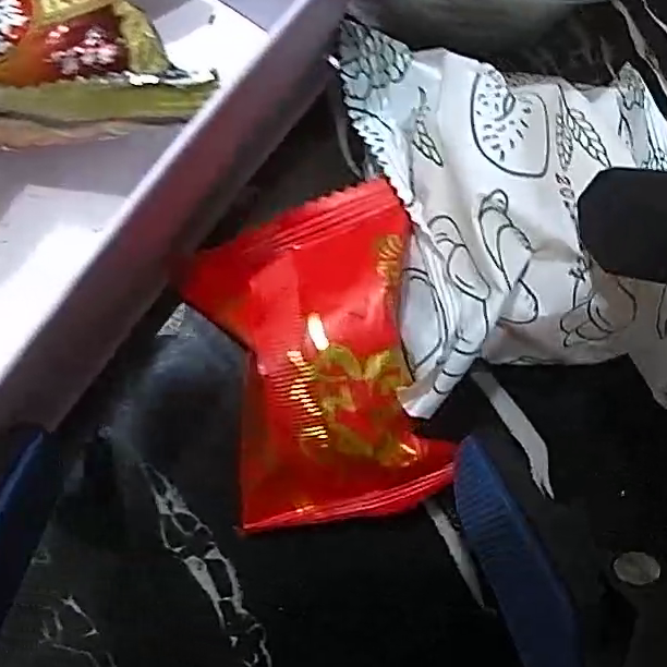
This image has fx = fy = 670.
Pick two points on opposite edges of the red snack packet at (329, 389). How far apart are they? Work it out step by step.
Real size ≈ 6.4 cm
Endpoints: (284, 212), (362, 517)
Apparent size = √((362 - 284)² + (517 - 212)²) = 315 px
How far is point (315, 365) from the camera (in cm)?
12.3
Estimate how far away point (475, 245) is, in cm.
12.0
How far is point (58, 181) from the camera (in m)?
0.16
